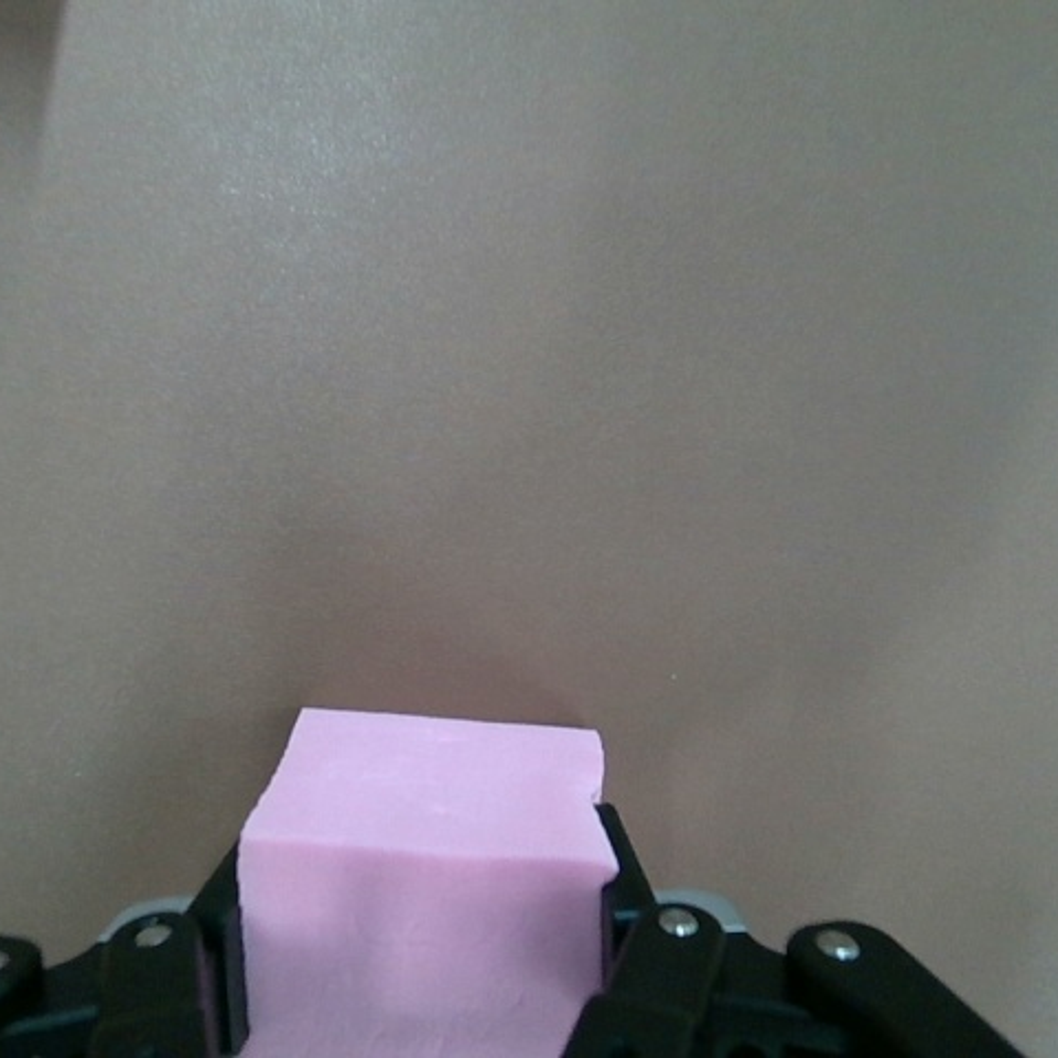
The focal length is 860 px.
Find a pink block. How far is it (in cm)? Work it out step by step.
Pixel: (426, 860)
Edge pixels: (241, 883), (605, 883)
Span in pixels = 605 − 241 = 364 px
Real span ≈ 5.3 cm
Depth = focal length × real span ÷ span in pixels = 860 × 5.3 ÷ 364 = 12.5 cm
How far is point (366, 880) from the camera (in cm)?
12.4
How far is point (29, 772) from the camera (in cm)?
17.4
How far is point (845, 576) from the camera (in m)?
0.183
